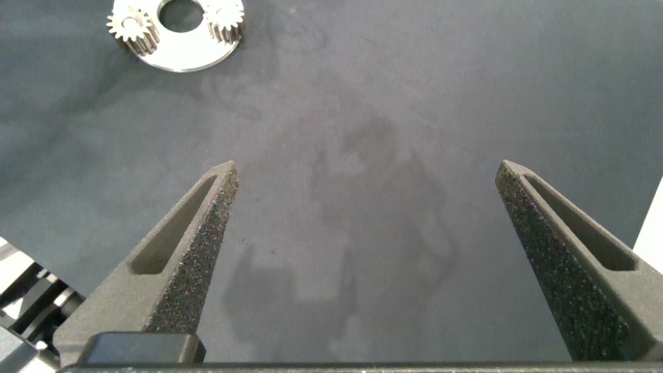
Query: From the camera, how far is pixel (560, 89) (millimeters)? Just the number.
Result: 453
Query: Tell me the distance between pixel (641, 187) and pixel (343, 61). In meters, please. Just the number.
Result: 0.427
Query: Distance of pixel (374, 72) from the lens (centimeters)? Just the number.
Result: 41.0
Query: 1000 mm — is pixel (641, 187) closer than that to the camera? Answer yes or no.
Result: yes
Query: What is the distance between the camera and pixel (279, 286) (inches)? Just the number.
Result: 13.6
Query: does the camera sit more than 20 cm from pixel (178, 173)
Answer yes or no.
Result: yes
